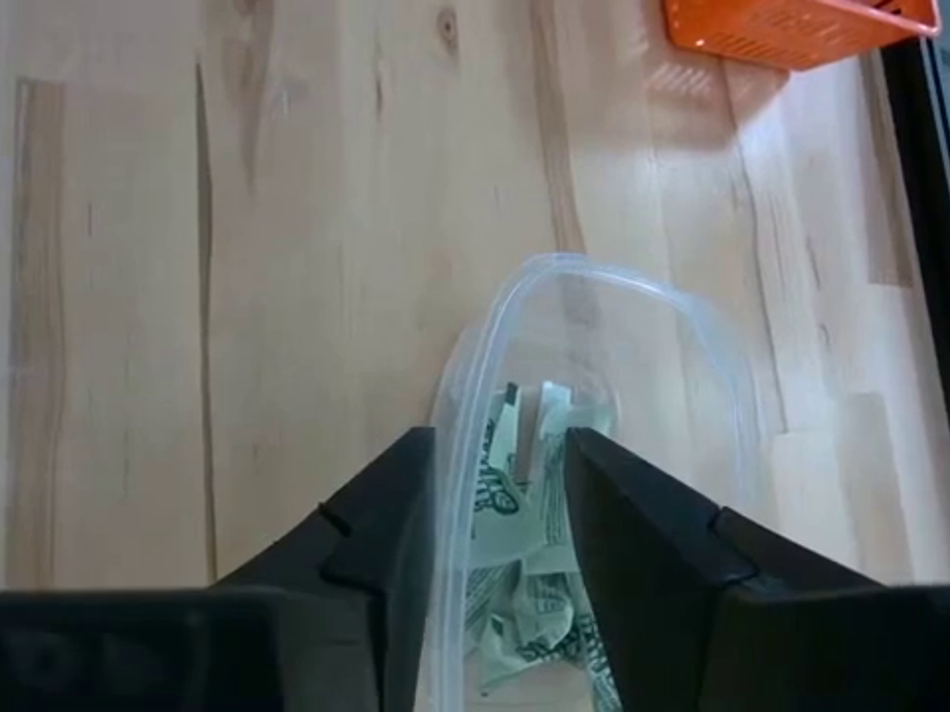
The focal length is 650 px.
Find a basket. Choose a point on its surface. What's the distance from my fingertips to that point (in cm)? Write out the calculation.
Where the fingertips would meet: at (517, 462), depth ~ 10.9 cm
Basket: at (780, 32), depth ~ 26.5 cm
Forward = object depth - fingertip depth = 26.5 - 10.9 = 15.6 cm
Right of the fingertips ~ 12.4 cm
Down from the fingertips ~ -15.1 cm
Straight-line distance = sqrt(forward**2 + right**2 + down**2) = sqrt(15.6**2 + 12.4**2 + (-15.1)**2) = 25.0 cm
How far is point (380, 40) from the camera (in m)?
0.214
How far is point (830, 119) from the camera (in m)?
0.325
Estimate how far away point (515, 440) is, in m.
0.197
